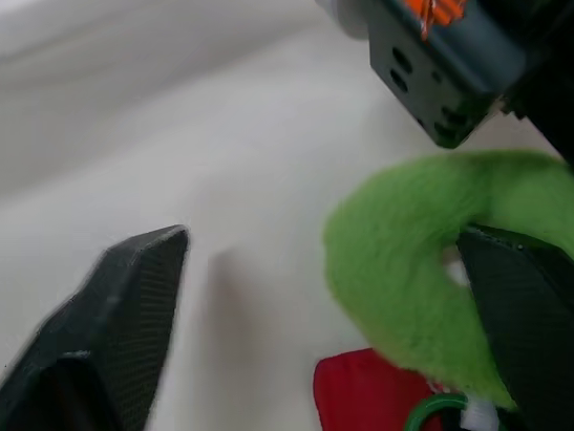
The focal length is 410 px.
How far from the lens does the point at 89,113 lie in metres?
0.137

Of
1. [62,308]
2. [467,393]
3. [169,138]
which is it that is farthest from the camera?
[169,138]

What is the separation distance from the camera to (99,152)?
13.0cm

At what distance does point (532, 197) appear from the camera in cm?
9.1

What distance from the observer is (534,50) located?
68mm

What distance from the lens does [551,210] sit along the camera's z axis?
0.088 meters

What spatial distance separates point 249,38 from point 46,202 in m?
0.087

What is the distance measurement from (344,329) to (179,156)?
2.79 inches

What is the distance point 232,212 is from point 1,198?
0.249 feet

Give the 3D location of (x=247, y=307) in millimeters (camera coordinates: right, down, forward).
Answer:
(-10, 24, 105)

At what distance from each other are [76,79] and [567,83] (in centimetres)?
14.6

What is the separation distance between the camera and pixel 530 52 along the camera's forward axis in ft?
0.224

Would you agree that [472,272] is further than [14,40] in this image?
No

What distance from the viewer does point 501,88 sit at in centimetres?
6.9

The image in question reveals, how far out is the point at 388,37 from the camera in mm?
80

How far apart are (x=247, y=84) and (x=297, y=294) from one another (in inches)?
2.85

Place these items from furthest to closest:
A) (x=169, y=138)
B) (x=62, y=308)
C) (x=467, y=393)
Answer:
(x=169, y=138), (x=467, y=393), (x=62, y=308)

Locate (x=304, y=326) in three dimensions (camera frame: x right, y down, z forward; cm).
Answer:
(0.4, 2.8, 10.3)

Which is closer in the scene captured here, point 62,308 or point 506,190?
point 62,308

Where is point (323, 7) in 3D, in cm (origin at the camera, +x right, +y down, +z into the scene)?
(0.8, -4.5, 8.9)

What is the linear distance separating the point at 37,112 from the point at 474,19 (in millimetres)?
138

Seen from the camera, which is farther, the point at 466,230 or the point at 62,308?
the point at 466,230

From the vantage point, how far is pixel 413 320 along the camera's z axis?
9.1 cm
